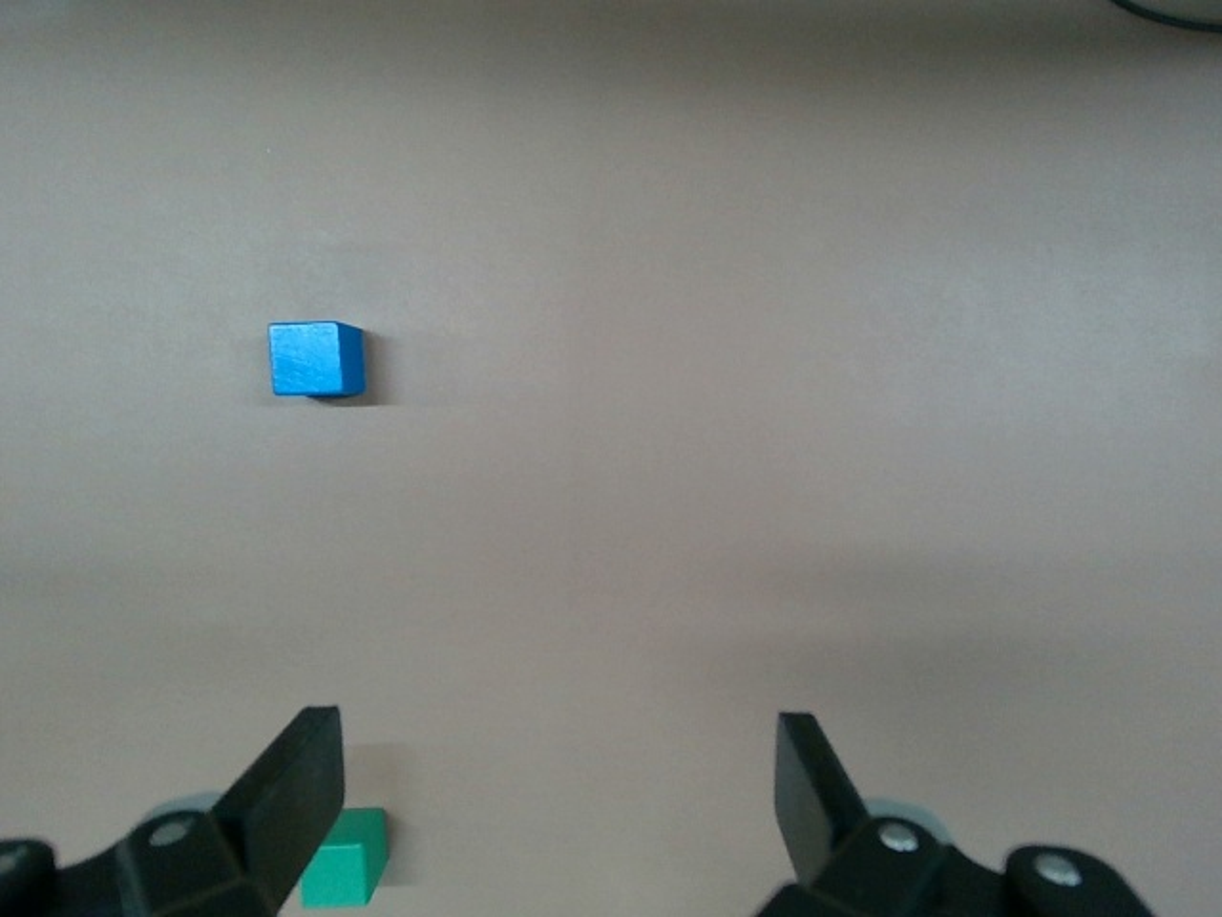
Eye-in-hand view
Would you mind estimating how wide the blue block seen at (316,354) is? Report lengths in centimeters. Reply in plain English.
Probably around 6.1 cm.
